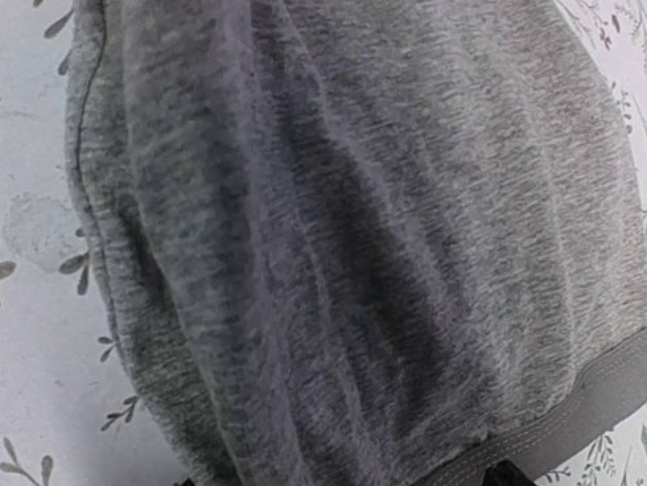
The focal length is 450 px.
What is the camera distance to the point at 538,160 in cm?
12.1

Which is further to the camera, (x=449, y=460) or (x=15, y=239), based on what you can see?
(x=449, y=460)

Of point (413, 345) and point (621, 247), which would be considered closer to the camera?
point (413, 345)

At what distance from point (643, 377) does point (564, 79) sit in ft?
0.401

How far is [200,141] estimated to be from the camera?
0.065 m

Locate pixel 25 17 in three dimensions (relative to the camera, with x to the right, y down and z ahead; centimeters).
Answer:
(-7.2, -5.4, 8.3)

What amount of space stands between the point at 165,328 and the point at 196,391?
13 mm

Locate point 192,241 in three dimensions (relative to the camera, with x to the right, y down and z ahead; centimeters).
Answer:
(-2.0, 0.0, 6.7)

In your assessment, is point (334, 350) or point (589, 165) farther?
point (589, 165)

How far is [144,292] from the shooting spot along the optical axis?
81mm

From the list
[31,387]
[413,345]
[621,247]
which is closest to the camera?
[31,387]

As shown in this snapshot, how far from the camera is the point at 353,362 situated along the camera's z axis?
105 millimetres

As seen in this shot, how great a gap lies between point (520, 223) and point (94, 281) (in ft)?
0.363

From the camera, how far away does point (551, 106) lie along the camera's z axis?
0.413 ft

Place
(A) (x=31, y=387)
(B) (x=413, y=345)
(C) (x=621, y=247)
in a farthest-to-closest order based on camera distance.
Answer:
(C) (x=621, y=247), (B) (x=413, y=345), (A) (x=31, y=387)

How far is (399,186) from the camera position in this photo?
109 millimetres

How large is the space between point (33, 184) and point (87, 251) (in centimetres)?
2.0

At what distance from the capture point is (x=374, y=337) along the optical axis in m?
0.106

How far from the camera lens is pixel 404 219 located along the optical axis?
0.107 metres

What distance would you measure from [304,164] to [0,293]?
0.074m

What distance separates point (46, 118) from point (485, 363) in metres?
0.125

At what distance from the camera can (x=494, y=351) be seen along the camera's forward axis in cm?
11.4

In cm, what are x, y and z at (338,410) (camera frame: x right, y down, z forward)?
(0.3, 3.8, 9.8)
